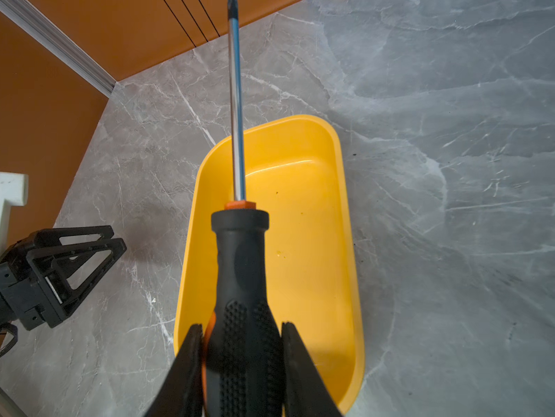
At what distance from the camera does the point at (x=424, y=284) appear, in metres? 0.217
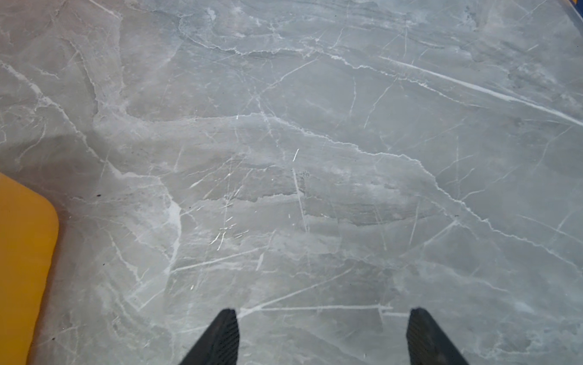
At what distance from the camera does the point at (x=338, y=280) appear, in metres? 0.200
